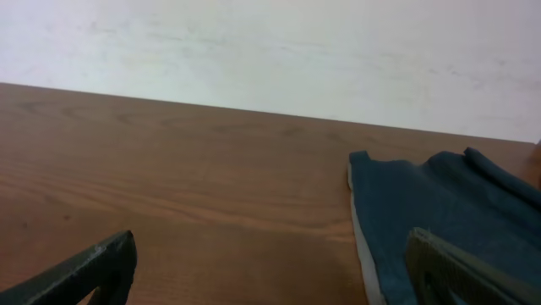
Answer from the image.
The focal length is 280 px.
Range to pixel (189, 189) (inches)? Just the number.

14.6

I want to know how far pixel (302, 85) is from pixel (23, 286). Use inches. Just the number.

21.5

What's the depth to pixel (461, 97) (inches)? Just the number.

21.8

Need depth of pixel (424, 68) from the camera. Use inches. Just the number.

20.9

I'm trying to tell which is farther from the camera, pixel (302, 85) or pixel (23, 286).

pixel (302, 85)

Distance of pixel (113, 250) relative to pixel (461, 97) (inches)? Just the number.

26.0

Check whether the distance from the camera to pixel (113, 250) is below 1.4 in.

no

